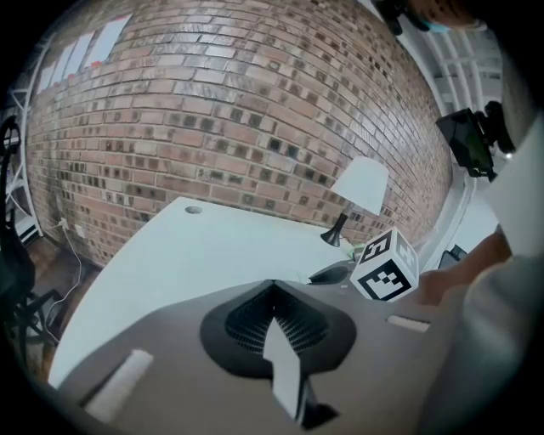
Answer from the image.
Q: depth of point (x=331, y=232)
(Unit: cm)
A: 51.4 centimeters or so.
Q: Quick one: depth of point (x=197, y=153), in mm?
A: Close to 403 millimeters.
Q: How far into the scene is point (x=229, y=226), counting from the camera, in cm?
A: Close to 38.4 centimeters.
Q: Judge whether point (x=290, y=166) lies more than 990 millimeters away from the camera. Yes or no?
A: No.
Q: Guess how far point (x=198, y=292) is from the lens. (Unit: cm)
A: Estimated at 17.6 centimeters.
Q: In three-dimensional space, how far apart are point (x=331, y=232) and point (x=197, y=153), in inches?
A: 24.2 inches
